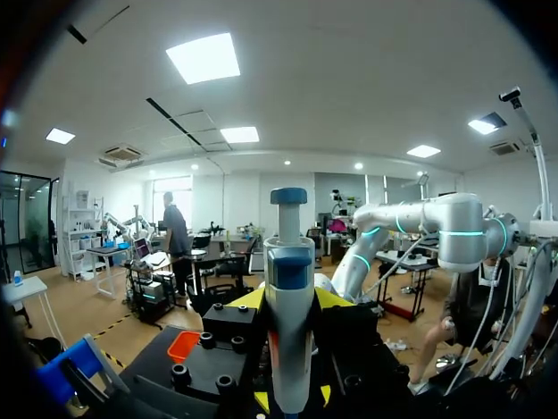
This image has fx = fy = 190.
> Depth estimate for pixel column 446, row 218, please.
The depth is 1.0 ft.
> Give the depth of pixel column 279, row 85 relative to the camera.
5.7 ft from the camera.
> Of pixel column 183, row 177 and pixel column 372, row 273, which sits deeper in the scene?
Probably pixel column 183, row 177.
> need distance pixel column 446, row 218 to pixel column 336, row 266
I'd say 14.5 ft.
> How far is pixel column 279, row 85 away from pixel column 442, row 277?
roughly 14.4 ft
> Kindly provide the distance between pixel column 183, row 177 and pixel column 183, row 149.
6.4 ft
